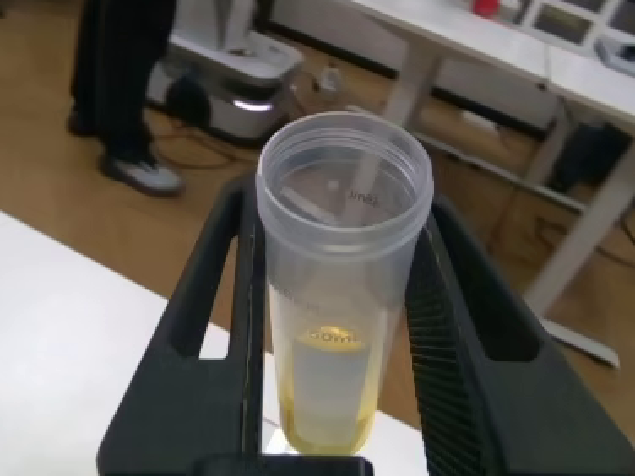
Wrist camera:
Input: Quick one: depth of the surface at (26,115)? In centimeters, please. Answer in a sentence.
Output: The surface at (26,115) lies at roughly 179.9 centimeters from the camera.
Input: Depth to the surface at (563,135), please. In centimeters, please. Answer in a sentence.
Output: The surface at (563,135) lies at roughly 231.3 centimeters from the camera.
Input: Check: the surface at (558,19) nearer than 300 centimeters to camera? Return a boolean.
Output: true
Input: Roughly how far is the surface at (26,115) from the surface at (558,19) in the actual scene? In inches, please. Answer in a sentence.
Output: Going straight from the surface at (26,115) to the surface at (558,19) covers 67.4 inches.
